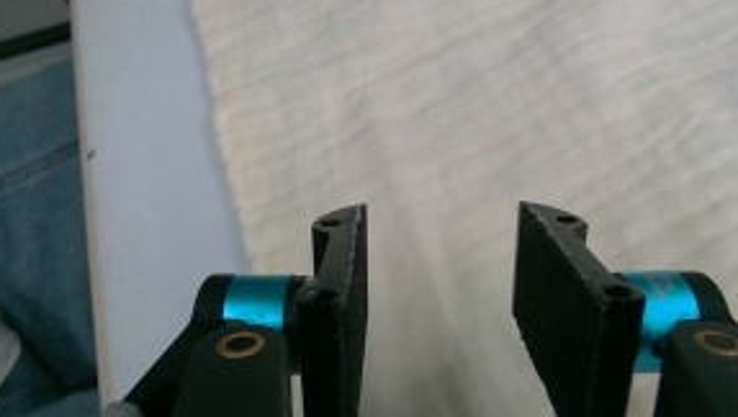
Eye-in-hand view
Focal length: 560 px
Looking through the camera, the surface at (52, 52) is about 1.356 m away.
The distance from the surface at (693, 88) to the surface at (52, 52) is 1.499 m.
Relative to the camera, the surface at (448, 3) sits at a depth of 0.204 m.
